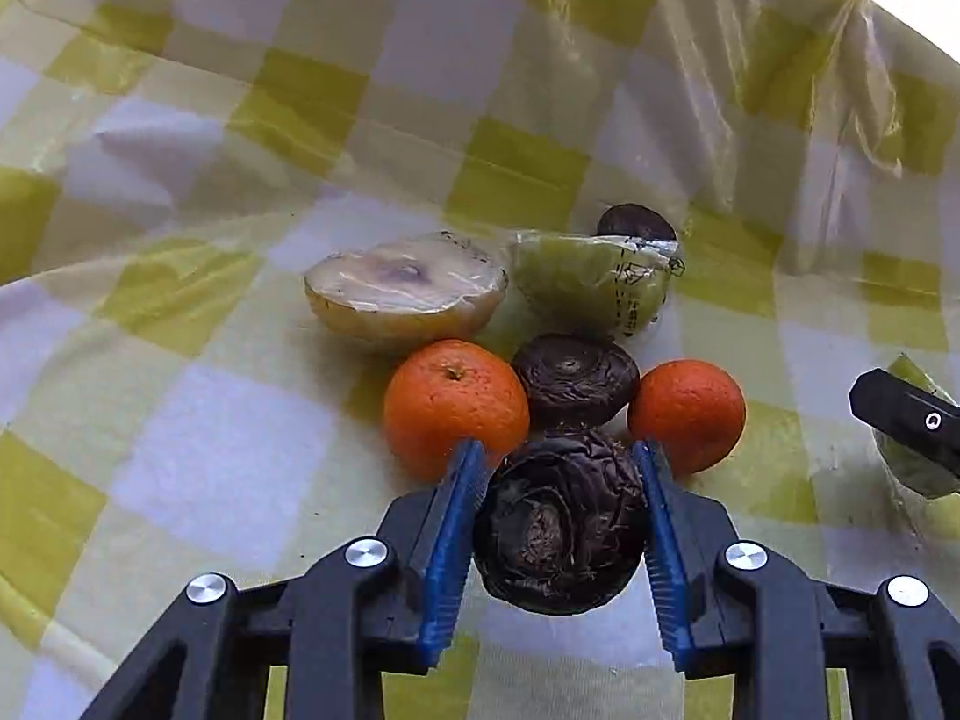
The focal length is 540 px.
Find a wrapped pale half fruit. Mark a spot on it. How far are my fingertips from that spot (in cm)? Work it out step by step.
Where the fingertips would meet: pixel (561, 462), depth ≈ 13.1 cm
Wrapped pale half fruit: pixel (405, 285), depth ≈ 16.1 cm
Ahead = object depth - fingertip depth = 16.1 - 13.1 = 3.0 cm
Right of the fingertips ≈ -4.8 cm
Down from the fingertips ≈ -4.6 cm
Straight-line distance = √(ahead² + right² + down²) = √(3.0² + (-4.8)² + (-4.6)²) = 7.3 cm
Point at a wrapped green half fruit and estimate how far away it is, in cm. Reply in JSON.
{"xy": [598, 283], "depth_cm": 17.3}
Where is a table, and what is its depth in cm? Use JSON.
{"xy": [118, 352], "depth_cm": 14.1}
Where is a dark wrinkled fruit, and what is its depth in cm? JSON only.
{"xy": [558, 532], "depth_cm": 9.6}
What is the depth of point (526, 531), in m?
0.097
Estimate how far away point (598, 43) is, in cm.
22.6
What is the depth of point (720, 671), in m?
0.062
